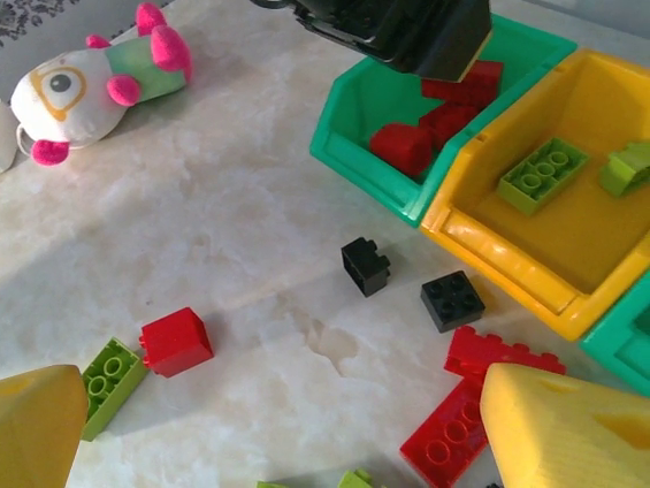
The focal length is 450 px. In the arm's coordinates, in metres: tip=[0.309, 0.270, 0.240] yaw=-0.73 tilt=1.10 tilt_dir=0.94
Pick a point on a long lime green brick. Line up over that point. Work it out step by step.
Long lime green brick: at (549, 170)
Going straight down, the gripper lands: below the image
Gap right in the image ≈ 0.172 m
Gap up in the image ≈ 0.209 m
Image right, in the arm's axes = (cos(yaw), sin(yaw)) = (cos(-0.73), sin(-0.73)) = (0.745, -0.667)
Image up, in the arm's axes = (-sin(yaw), cos(yaw)) = (0.667, 0.745)
Move = gap right × image right + gap up × image up = 0.172 × (0.745, -0.667) + 0.209 × (0.667, 0.745) = (0.268, 0.041) m
Goal = tip + move = (0.309, 0.270) + (0.268, 0.041) = (0.577, 0.311) m
Distance to move = √(0.268² + 0.041²) = 0.271 m
Already lined up (within 0.02 m)? 0.271 ≥ 0.02, so no
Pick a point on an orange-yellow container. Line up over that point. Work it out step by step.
Orange-yellow container: at (566, 260)
Going straight down, the gripper lands: below the image
Gap right in the image ≈ 0.166 m
Gap up in the image ≈ 0.140 m
Image right, in the arm's axes = (cos(yaw), sin(yaw)) = (cos(-0.73), sin(-0.73)) = (0.745, -0.667)
Image up, in the arm's axes = (-sin(yaw), cos(yaw)) = (0.667, 0.745)
Move = gap right × image right + gap up × image up = 0.166 × (0.745, -0.667) + 0.140 × (0.667, 0.745) = (0.217, -0.006) m
Goal = tip + move = (0.309, 0.270) + (0.217, -0.006) = (0.526, 0.264) m
Distance to move = √(0.217² + (-0.006)²) = 0.217 m
Already lined up (within 0.02 m)? 0.217 ≥ 0.02, so no
